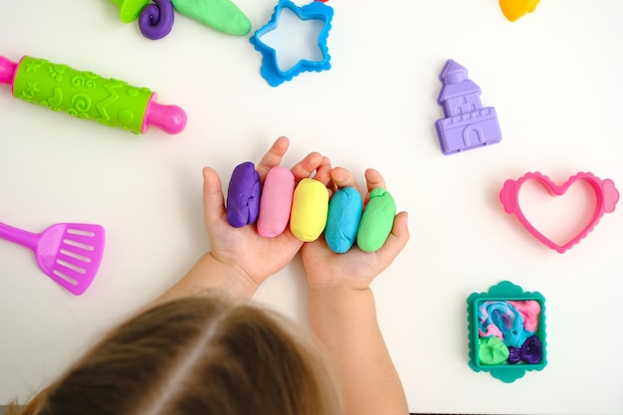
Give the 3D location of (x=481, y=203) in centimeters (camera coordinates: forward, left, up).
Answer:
(71, -20, 0)

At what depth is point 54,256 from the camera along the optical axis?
27.2 inches

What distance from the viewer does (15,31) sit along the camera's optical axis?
0.73 metres

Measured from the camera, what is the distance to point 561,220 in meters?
0.71

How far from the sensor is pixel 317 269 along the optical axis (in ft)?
2.24

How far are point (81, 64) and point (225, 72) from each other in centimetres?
18

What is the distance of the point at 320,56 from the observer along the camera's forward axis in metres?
0.73

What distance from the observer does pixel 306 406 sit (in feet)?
1.55

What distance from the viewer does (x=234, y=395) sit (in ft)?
1.41

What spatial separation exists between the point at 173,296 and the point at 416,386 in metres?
0.29

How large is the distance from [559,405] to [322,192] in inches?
14.4

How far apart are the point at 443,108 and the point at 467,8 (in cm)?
13

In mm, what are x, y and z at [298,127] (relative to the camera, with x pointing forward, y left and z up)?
(712, 16, 95)

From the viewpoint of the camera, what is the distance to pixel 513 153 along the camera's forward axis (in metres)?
0.71

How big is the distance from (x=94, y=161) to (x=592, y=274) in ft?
1.98

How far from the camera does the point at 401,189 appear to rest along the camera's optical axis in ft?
2.32

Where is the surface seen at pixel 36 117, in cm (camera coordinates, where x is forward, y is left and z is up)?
(72, 33, 11)

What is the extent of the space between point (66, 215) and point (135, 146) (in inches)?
4.5
